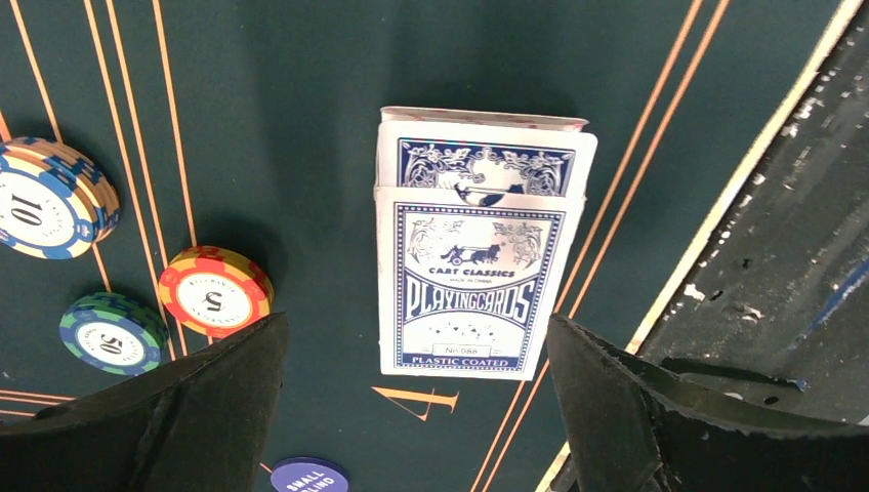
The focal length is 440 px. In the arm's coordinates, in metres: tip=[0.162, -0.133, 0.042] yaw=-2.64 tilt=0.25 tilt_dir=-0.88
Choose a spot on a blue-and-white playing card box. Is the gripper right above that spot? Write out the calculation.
Blue-and-white playing card box: at (466, 282)
Going straight down, the gripper lands at: (421, 293)
Offset right in the image ≈ 0.016 m
Offset up in the image ≈ 0.006 m
Image right, in the arm's axes = (cos(yaw), sin(yaw)) = (cos(-2.64), sin(-2.64)) = (-0.877, -0.481)
Image up, in the arm's axes = (-sin(yaw), cos(yaw)) = (0.481, -0.877)
Move = offset right × image right + offset up × image up = 0.016 × (-0.877, -0.481) + 0.006 × (0.481, -0.877) = (-0.011, -0.013) m
Target = tip + move = (0.162, -0.133) + (-0.011, -0.013) = (0.151, -0.146) m
Length of the move = √((-0.011)² + (-0.013)²) = 0.017 m
Lined up (within 0.02 m)? 0.017 < 0.02, so yes
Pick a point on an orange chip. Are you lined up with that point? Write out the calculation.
Orange chip: at (214, 292)
Going straight down, the gripper lands at: (421, 293)
Offset right in the image ≈ -0.076 m
Offset up in the image ≈ -0.001 m
Image right, in the arm's axes = (cos(yaw), sin(yaw)) = (cos(-2.64), sin(-2.64)) = (-0.877, -0.481)
Image up, in the arm's axes = (-sin(yaw), cos(yaw)) = (0.481, -0.877)
Move = offset right × image right + offset up × image up = -0.076 × (-0.877, -0.481) + (-0.001) × (0.481, -0.877) = (0.066, 0.037) m
Target = tip + move = (0.162, -0.133) + (0.066, 0.037) = (0.228, -0.096) m
Length of the move = √(0.066² + 0.037²) = 0.076 m
Lined up (within 0.02 m)? 0.076 ≥ 0.02, so no
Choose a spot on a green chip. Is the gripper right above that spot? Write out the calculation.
Green chip: at (111, 333)
Going straight down, the gripper lands at: (421, 293)
Offset right in the image ≈ -0.131 m
Offset up in the image ≈ -0.029 m
Image right, in the arm's axes = (cos(yaw), sin(yaw)) = (cos(-2.64), sin(-2.64)) = (-0.877, -0.481)
Image up, in the arm's axes = (-sin(yaw), cos(yaw)) = (0.481, -0.877)
Move = offset right × image right + offset up × image up = -0.131 × (-0.877, -0.481) + (-0.029) × (0.481, -0.877) = (0.101, 0.088) m
Target = tip + move = (0.162, -0.133) + (0.101, 0.088) = (0.263, -0.045) m
Length of the move = √(0.101² + 0.088²) = 0.134 m
Lined up (within 0.02 m)? 0.134 ≥ 0.02, so no
